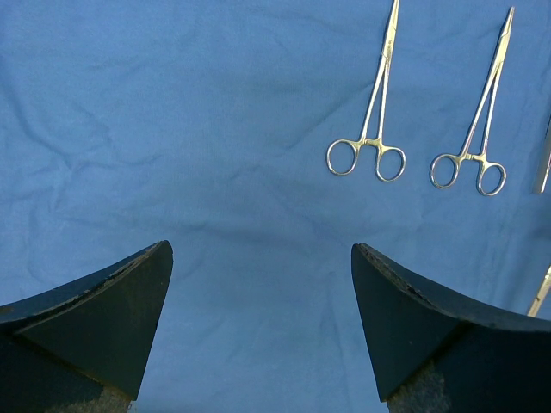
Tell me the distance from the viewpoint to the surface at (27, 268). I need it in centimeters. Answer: 26.6 centimeters
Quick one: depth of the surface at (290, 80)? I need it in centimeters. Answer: 27.0 centimeters
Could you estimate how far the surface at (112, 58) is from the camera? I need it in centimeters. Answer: 24.8 centimeters
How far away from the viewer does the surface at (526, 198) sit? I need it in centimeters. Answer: 32.0 centimeters
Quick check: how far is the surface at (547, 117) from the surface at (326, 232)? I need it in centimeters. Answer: 23.2 centimeters
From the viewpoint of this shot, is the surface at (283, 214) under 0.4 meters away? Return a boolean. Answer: true
